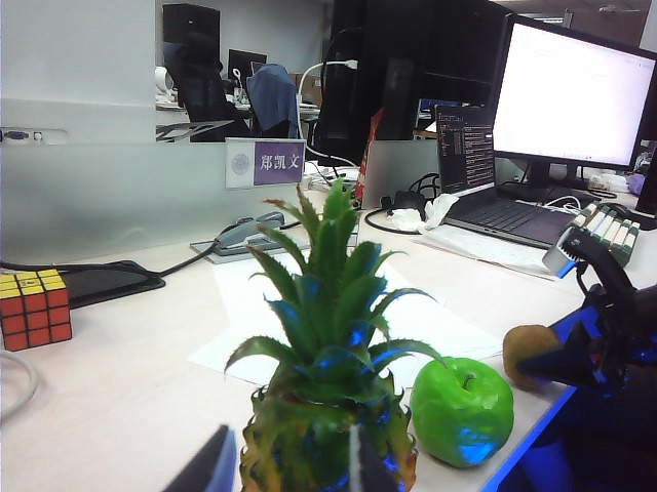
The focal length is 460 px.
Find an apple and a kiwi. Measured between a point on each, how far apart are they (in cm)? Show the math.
Apple: at (462, 409), depth ~ 33.5 cm
Kiwi: at (529, 353), depth ~ 44.9 cm
Difference in the image plane ~ 9.5 cm
Depth difference = 44.9 - 33.5 = 11.4 cm
Total distance = sqrt(difference in the image plane**2 + depth difference**2) = sqrt(9.5**2 + 11.4**2) = 14.8 cm
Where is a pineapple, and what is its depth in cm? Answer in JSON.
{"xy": [329, 409], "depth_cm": 22.6}
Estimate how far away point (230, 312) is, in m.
0.560
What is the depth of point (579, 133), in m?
1.368
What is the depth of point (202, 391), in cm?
41.7
